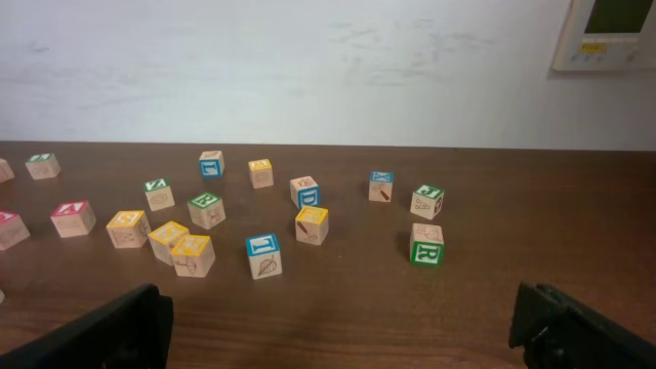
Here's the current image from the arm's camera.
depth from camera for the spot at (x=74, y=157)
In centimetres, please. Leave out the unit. 59.7
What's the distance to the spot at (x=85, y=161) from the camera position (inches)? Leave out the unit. 22.8
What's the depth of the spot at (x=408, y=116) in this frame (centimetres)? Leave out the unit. 59.9
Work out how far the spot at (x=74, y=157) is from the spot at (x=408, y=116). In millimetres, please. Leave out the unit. 610
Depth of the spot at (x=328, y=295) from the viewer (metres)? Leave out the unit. 0.314
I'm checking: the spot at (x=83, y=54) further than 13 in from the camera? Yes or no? yes
